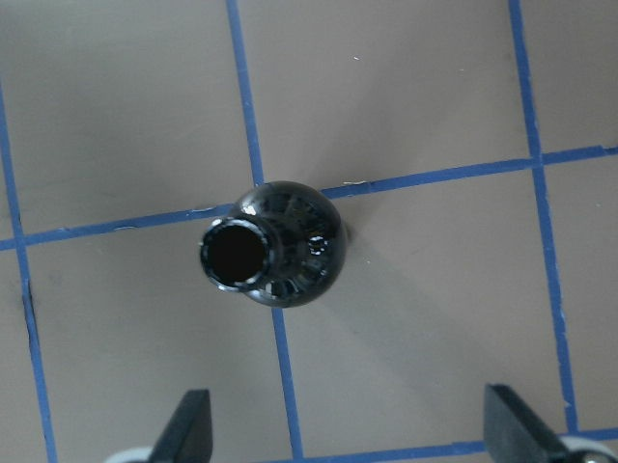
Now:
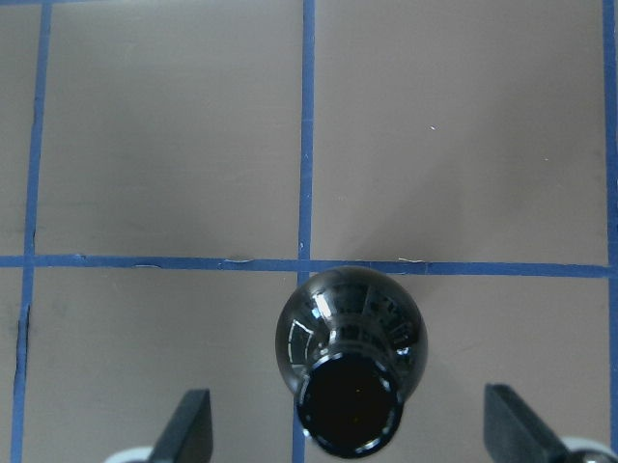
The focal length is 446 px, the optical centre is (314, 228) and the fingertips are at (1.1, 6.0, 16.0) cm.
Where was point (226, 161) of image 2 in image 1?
[176, 121]
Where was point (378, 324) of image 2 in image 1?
[296, 223]
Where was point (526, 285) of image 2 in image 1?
[460, 186]
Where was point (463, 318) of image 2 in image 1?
[408, 226]
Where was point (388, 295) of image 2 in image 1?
[310, 201]
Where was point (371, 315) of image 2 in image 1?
[292, 216]
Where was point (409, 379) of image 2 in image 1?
[332, 265]
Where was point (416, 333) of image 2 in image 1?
[334, 230]
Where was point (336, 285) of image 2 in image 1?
[265, 195]
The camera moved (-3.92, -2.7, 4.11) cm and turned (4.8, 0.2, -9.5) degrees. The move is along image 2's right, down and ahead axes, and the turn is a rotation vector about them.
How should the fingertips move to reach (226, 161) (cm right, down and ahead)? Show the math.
Match in image 1: (176, 121)
Lens distortion: small
Without the rotation = (176, 121) rotated by (-4.8, -0.2, 9.5) degrees = (193, 139)
Disparity in x = 193 - 226 = -33 px
Pixels from centre = 193 - 314 = -121 px
Depth = (focal length · move right - pixels from centre · move ahead) / disparity = (446 · (-3.92) - (-121) · 4.11) / (-33) = (-1748.32 - (-497.31)) / (-33) = -1251.01 / (-33) = 37.9 cm
Right of the camera = (x - centre x) · depth / focal length = (226 - 314) · 37.9 / 446 = -7.5 cm
Down from the camera = (y - centre y) · depth / focal length = (161 - 228) · 37.9 / 446 = -5.7 cm
Offset = (right, down, depth) - fingertips = (-7.5, -5.7, 37.9) - (1.1, 6.0, 16.0) = (-8.6, -11.7, 21.9) cm
Between the fingers? no
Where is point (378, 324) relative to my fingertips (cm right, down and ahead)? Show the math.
Match in image 1: (296, 223)
Lens distortion: small
Without the rotation = (296, 223) rotated by (-4.8, -0.2, 9.5) degrees = (292, 257)
Disparity in x = 292 - 378 = -86 px
Pixels from centre = 292 - 314 = -22 px
Depth = (focal length · move right - pixels from centre · move ahead) / disparity = (446 · (-3.92) - (-22) · 4.11) / (-86) = (-1748.32 - (-90.42)) / (-86) = -1657.9 / (-86) = 19.3 cm
Right of the camera = (x - centre x) · depth / focal length = (378 - 314) · 19.3 / 446 = 2.8 cm
Down from the camera = (y - centre y) · depth / focal length = (324 - 228) · 19.3 / 446 = 4.2 cm
Offset = (right, down, depth) - fingertips = (2.8, 4.2, 19.3) - (1.1, 6.0, 16.0) = (1.7, -1.8, 3.3) cm
Between the fingers? no
